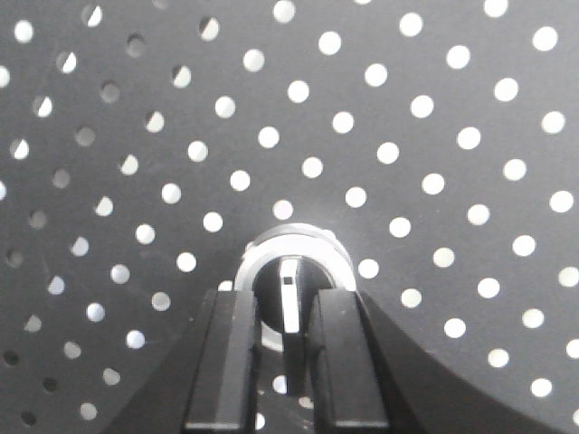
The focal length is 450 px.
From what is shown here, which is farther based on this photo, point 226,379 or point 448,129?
point 448,129

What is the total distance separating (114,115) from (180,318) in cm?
7.2

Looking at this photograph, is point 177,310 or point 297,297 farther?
point 177,310

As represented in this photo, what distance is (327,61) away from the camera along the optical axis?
5.52 inches

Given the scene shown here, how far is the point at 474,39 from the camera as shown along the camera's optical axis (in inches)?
5.43

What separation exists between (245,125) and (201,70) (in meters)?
0.022

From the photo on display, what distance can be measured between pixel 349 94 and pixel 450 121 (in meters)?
0.033

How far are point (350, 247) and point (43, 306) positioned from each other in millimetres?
107

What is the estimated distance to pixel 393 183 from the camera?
14.6 cm

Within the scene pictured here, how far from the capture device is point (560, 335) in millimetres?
149

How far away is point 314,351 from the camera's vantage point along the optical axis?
95 millimetres

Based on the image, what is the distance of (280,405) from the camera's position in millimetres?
161

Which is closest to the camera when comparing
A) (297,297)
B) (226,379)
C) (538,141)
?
(226,379)

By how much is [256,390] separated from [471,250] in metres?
0.090

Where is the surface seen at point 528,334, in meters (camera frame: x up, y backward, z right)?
(-0.044, -0.149, 0.079)

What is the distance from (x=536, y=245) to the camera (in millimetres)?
146

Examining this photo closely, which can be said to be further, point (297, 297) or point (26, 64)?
point (26, 64)

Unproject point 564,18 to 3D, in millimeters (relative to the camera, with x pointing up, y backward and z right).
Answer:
(55, -135, 82)

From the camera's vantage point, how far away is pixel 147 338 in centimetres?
15.6

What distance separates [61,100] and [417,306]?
137 mm

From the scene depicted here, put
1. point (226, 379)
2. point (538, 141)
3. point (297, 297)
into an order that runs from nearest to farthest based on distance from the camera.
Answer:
point (226, 379) < point (297, 297) < point (538, 141)

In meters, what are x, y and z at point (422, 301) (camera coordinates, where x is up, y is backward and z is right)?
(-0.033, -0.150, 0.045)

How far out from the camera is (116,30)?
0.471 ft
